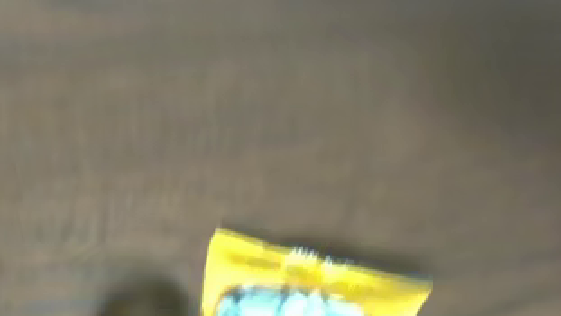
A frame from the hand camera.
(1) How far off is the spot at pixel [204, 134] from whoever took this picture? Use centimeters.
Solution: roughly 33.7 centimeters
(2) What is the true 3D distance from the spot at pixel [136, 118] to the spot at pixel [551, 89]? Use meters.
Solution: roughly 0.226 meters
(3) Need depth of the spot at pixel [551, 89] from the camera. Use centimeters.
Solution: roughly 34.2 centimeters
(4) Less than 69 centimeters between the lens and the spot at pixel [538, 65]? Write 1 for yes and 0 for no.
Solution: 1
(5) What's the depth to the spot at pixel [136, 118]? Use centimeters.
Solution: roughly 34.0 centimeters
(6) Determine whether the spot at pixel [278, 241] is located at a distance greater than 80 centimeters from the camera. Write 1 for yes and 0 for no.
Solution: 0
